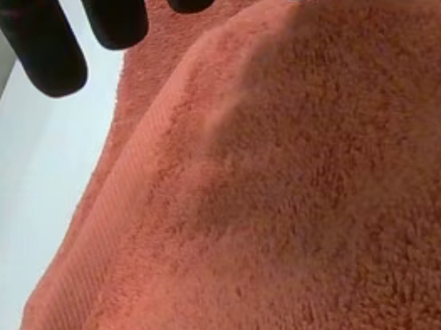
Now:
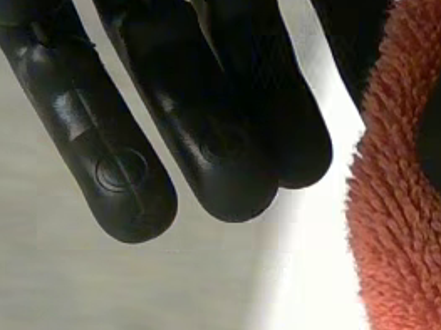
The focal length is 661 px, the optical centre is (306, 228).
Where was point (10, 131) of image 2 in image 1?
out of view
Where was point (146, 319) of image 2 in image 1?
out of view
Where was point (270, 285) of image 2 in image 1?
out of view
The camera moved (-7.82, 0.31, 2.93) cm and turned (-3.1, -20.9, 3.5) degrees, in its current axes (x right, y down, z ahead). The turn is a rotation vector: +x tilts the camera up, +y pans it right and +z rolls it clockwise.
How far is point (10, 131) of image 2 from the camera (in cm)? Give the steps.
Match in image 1: out of view, so can't triangulate
Estimated depth ≈ 51.2 cm
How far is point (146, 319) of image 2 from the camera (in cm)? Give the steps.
Match in image 1: out of view, so can't triangulate
Estimated depth ≈ 53.9 cm
